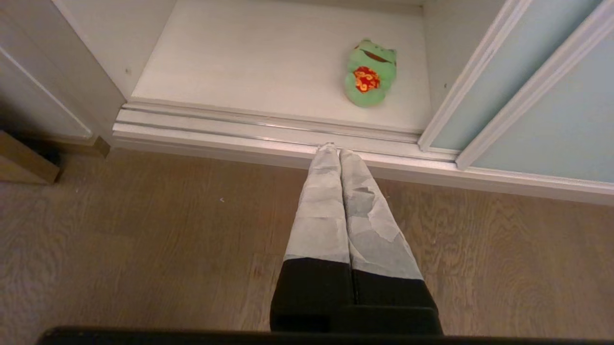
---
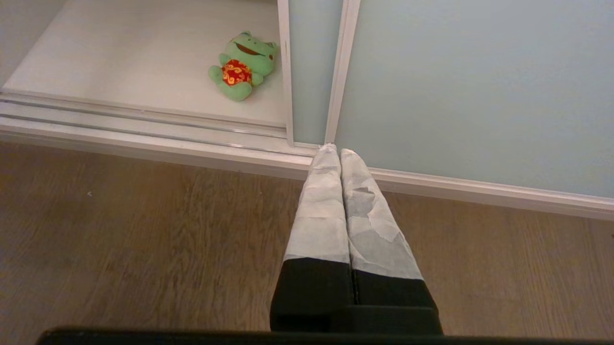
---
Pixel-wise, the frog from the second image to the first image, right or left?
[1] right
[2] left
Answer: 1
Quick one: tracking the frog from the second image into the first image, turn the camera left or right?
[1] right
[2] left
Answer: 1
